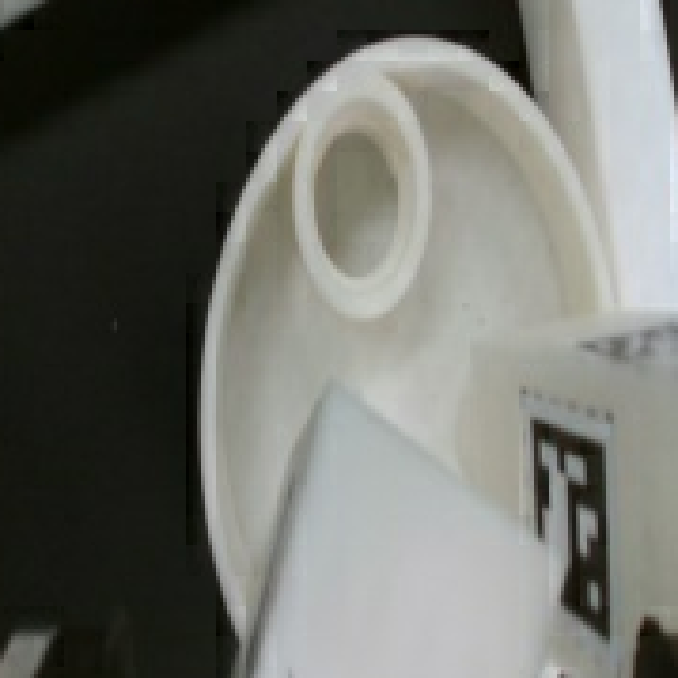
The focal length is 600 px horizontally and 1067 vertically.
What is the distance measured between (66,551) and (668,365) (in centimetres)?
15.0

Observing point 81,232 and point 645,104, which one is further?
point 81,232

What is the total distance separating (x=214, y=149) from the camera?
0.537 ft

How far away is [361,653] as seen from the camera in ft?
0.267

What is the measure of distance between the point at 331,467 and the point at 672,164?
106 mm

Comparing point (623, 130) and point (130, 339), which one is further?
point (130, 339)

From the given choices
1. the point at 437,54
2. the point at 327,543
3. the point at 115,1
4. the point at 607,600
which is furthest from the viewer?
the point at 115,1

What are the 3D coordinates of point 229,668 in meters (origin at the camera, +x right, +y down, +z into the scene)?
(-0.032, 0.053, 0.171)

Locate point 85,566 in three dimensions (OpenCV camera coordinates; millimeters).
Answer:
(-71, 36, 167)

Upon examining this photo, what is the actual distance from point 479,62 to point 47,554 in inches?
5.33

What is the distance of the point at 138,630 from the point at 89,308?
0.052 metres

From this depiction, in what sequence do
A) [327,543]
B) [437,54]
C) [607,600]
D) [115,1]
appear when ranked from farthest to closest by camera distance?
1. [115,1]
2. [437,54]
3. [607,600]
4. [327,543]

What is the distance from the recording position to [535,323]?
0.160m

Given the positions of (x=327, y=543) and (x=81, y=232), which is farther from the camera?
(x=81, y=232)

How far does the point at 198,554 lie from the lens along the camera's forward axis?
16.9cm

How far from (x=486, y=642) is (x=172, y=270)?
11.1 cm

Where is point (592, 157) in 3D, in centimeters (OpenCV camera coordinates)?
(6.0, -2.4, 14.3)

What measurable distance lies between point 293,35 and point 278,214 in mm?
30

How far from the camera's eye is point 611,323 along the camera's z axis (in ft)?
0.432

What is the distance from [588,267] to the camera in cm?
14.8

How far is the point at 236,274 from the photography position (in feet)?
0.501

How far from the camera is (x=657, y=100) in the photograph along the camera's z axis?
0.141 meters

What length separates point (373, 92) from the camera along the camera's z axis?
0.140m
